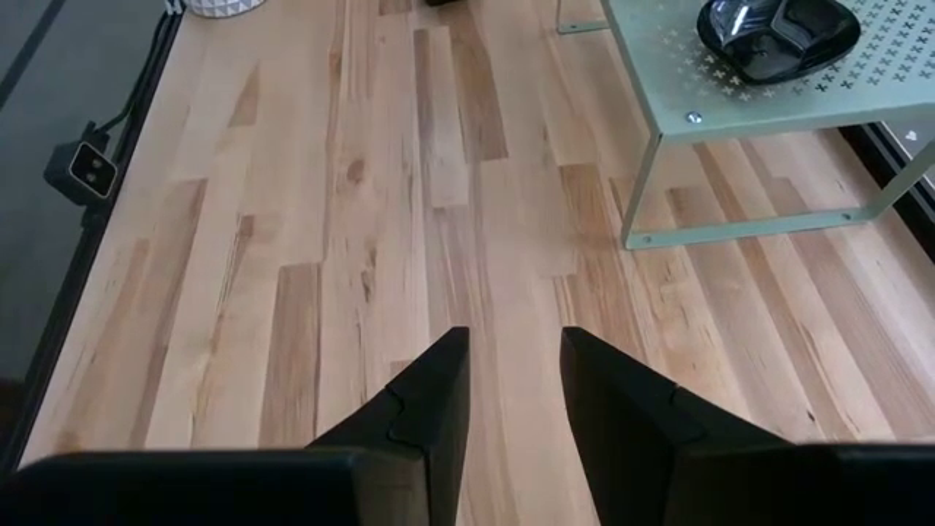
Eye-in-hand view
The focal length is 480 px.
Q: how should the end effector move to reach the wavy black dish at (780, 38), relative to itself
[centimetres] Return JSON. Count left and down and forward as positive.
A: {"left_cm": -17.5, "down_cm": -8.3, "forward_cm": 22.2}
